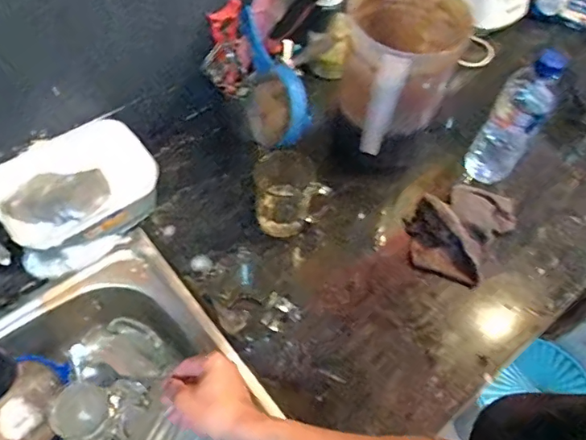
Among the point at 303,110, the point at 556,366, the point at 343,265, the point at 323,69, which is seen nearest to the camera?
the point at 303,110

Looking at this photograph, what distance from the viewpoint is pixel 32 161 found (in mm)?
705

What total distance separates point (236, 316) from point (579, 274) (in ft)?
1.645

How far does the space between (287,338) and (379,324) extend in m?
0.126

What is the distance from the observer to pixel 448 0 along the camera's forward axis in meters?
0.696

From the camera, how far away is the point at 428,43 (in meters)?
0.774

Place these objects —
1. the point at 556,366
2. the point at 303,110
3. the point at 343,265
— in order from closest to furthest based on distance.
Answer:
the point at 303,110
the point at 343,265
the point at 556,366

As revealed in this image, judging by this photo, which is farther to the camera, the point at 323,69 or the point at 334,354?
the point at 323,69

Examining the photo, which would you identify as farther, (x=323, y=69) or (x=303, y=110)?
(x=323, y=69)

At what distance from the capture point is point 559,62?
66.8cm

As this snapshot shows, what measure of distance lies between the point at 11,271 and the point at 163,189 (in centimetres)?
23.6

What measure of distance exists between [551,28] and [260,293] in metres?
0.824

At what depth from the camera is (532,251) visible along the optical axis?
0.781m

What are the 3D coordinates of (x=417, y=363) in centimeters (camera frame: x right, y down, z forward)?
(16.2, 18.6, 68.1)

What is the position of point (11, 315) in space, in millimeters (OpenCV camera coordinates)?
(-373, 126, 686)

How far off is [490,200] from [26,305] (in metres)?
0.665

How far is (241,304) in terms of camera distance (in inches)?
27.10

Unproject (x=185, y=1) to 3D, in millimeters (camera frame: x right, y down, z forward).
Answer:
(-150, -306, 727)

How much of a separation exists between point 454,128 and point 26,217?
655mm

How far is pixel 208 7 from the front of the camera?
0.742 m

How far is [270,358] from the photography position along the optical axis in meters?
0.661

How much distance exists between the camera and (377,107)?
0.655 m

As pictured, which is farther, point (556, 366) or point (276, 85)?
point (556, 366)
